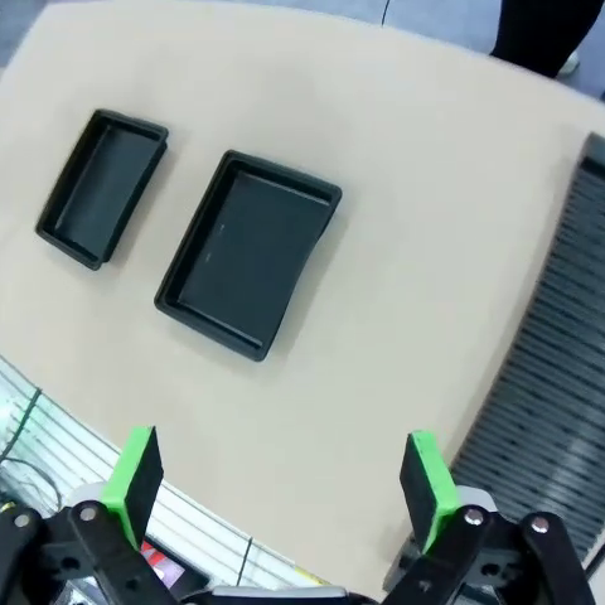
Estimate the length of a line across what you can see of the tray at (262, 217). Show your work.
Physical size ≈ 18.7 cm
Edges: (207, 334), (285, 168)
Size in pixels = √((285 - 207)² + (334 - 168)²) = 183 px
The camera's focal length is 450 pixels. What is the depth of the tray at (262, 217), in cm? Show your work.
Distance from the camera = focal length · physical size / size in pixels = 450 · 18.7 / 183 = 46.0 cm
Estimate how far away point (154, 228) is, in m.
0.516
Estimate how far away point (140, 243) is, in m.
0.521
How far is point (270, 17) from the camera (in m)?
0.497
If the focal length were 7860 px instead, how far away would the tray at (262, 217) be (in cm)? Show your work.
Distance from the camera = focal length · physical size / size in pixels = 7860 · 18.7 / 183 = 803.2 cm
